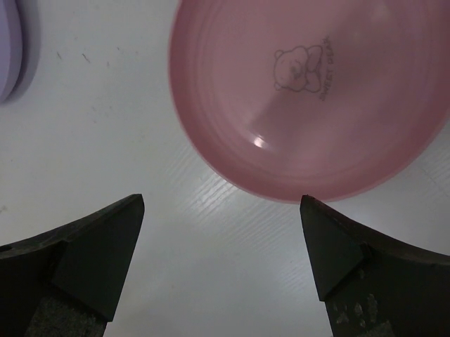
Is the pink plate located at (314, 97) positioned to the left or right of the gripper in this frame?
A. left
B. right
B.
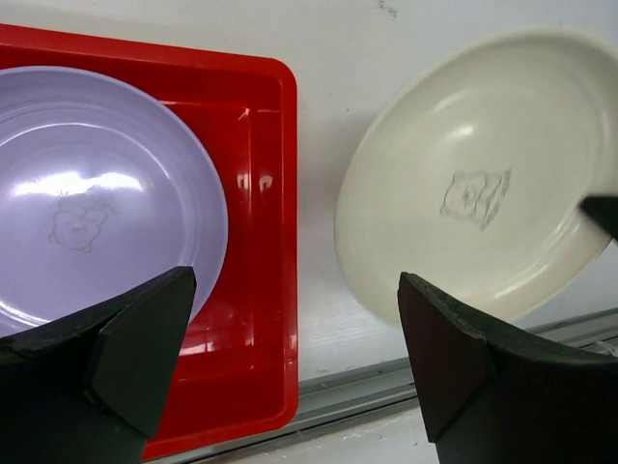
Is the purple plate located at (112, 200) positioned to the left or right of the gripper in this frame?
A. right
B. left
B.
